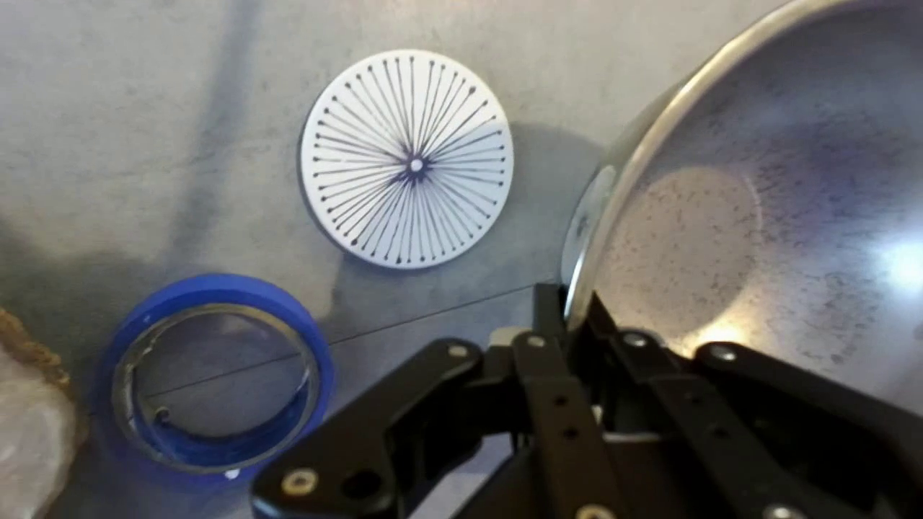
(1) What's the as-the-crow-flies distance from the blue tape roll @ column 206, row 456 to the white perforated disc @ column 405, row 139? I need it in centimetres. Digits only.
Solution: 17.6
(2) Is the white perforated disc @ column 405, row 139 more than 20 cm in width?
Solution: No
(3) how far away is the blue tape roll @ column 206, row 456 from the camera in this shot
I need it in centimetres. Digits only.
Solution: 24.9
